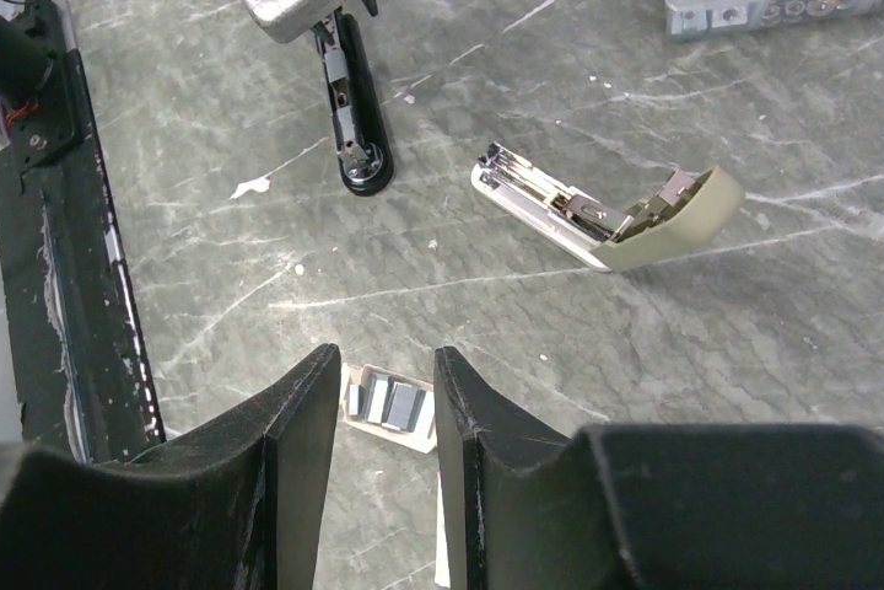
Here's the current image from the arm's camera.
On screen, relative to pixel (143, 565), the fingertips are higher.
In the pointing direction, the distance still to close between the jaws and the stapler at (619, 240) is 10.1 centimetres.
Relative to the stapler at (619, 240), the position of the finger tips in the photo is lower.
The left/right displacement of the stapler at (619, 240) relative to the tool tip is 10.7 centimetres right.
